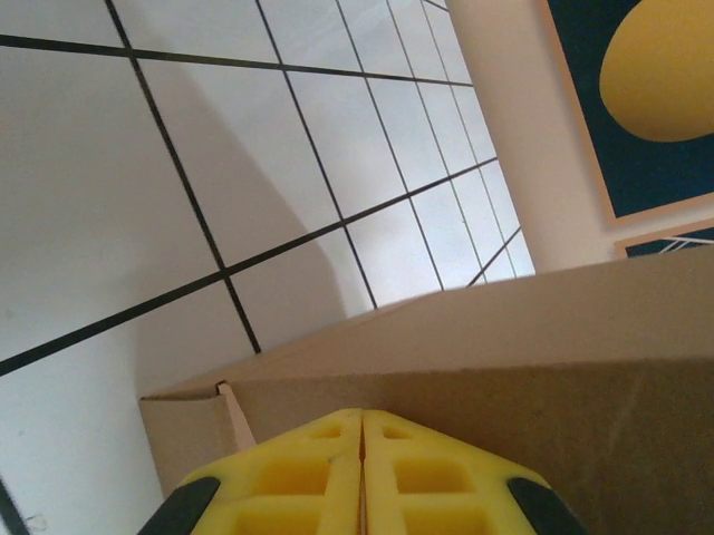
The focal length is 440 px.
**Give the depth of pixel (29,116) relative to the camera. I need it in centimeters. Roughly is fine. Tell me briefly.**
Roughly 15 centimetres from the viewpoint.

**What's the camera's distance to pixel (704,128) in centimeters? Roughly is fine. Tell me briefly.**
Somewhere near 51 centimetres.

**Pixel (357,386) or pixel (80,437): which one is farther away from the camera? Answer in a sentence.**
Pixel (80,437) is further.

**whether pixel (158,501) is farther from the viewer than pixel (404,400)
Return a boolean.**
true

**Find the depth of pixel (632,28). I need it in centimeters. Roughly is fine. Tell me briefly.**
Roughly 52 centimetres.

**How far are pixel (704,128) and pixel (357,386) from each other in centimeters? Roughly is fine. Answer in a sentence.**
The distance is about 62 centimetres.

